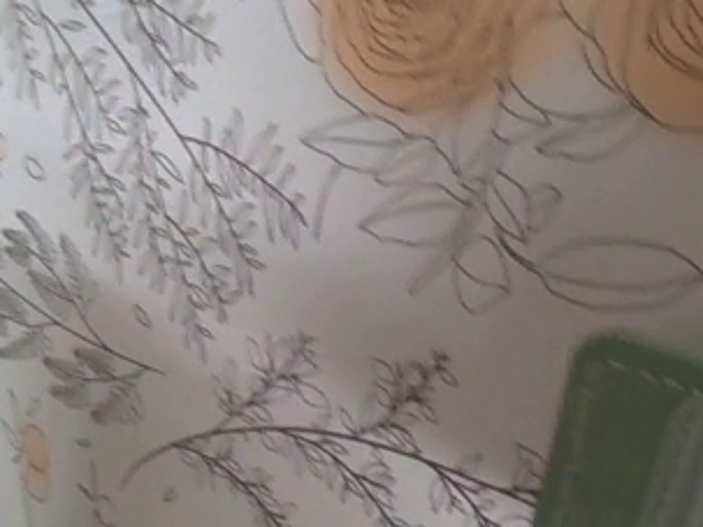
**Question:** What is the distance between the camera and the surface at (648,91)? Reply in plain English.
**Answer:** Roughly 0.102 meters.

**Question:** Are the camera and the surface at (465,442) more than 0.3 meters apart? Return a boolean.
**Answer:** False

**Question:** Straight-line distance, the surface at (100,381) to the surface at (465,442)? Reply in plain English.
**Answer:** Looks like 0.091 meters.

